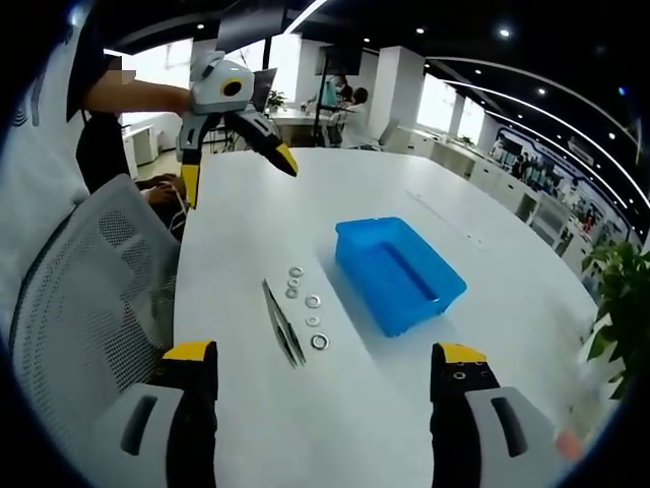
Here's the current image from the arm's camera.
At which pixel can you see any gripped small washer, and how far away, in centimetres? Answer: I can't spot any gripped small washer.
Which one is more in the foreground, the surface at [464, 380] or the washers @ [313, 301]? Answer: Closer: the surface at [464, 380]
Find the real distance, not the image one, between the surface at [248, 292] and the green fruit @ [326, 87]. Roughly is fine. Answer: I can't tell, because I don't see any green fruit.
